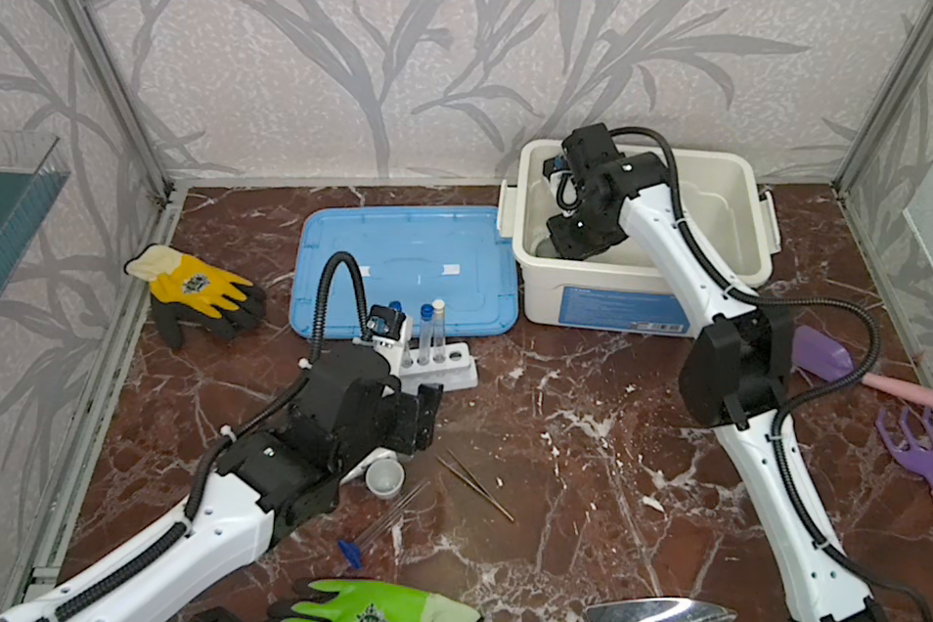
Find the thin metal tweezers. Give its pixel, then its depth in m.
(468, 477), 0.903 m
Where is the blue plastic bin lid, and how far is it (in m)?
(465, 259), 1.135 m
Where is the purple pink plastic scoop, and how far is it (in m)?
(828, 360), 1.019 m
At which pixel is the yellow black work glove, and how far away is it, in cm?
(187, 294), 107.0 cm
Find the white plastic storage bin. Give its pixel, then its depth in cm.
(735, 220), 104.0 cm
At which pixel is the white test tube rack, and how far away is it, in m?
(450, 366), 0.973 m
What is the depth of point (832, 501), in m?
0.900
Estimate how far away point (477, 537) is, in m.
0.866
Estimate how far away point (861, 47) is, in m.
1.096
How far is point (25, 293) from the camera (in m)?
0.930
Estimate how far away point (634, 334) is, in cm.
105.2
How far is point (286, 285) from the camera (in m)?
1.110
